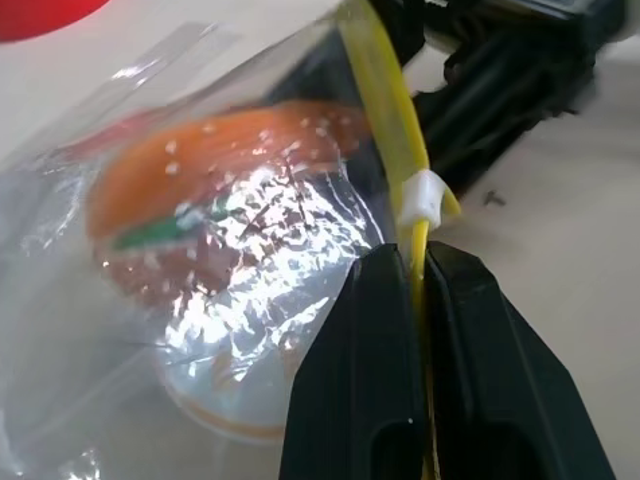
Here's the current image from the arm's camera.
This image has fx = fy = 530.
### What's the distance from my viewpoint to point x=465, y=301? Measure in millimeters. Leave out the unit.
71

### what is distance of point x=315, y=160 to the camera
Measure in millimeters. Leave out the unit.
129

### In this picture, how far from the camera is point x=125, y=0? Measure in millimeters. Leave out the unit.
388

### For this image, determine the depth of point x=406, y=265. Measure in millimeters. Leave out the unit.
88

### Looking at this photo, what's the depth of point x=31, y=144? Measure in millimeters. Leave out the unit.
258

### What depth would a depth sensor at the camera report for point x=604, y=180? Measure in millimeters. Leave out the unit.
155

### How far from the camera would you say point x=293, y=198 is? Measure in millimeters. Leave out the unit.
128

